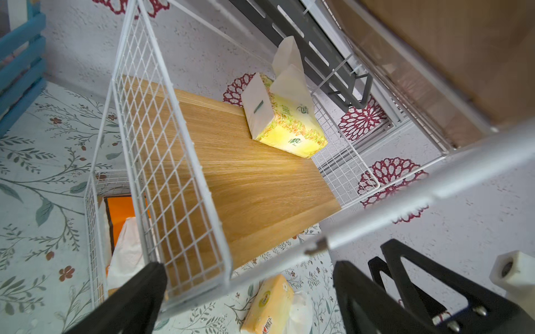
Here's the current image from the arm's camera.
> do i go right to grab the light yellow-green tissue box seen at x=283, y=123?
Yes.
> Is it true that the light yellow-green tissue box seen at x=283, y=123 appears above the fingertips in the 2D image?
Yes.
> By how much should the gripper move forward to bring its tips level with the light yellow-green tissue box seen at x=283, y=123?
16.9 cm in the pointing direction.
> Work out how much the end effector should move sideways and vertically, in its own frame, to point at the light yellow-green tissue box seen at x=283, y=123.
Go 3.6 cm to the right and 2.6 cm up.
